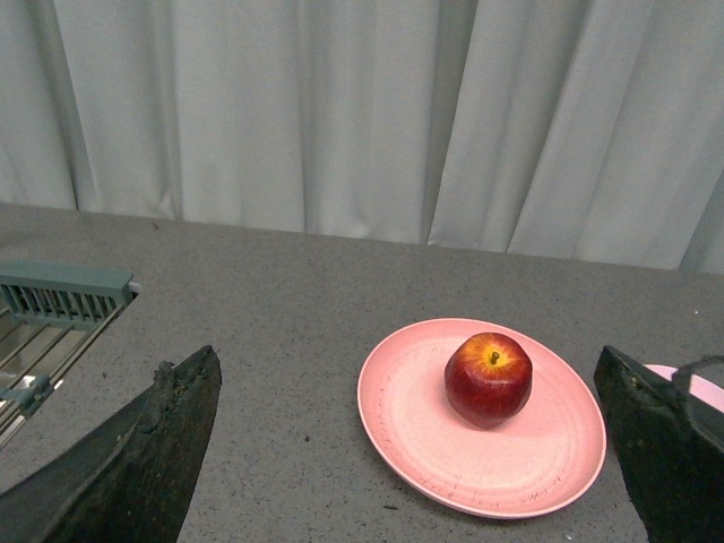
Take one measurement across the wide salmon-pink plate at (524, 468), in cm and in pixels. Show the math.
Real span ≈ 22.2 cm
Edge pixels: (366, 360), (595, 475)
Span in the image = √((595 − 366)² + (475 − 360)²) = 256 px
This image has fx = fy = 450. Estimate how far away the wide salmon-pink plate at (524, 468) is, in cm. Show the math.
Distance = focal length × real span / span in the image = 450 × 22.2 / 256 = 39.0 cm
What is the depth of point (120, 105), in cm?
66.0
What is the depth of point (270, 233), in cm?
73.8
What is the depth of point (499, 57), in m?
0.562
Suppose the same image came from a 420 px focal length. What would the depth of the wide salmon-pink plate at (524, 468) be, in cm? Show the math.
Distance = focal length × real span / span in the image = 420 × 22.2 / 256 = 36.4 cm
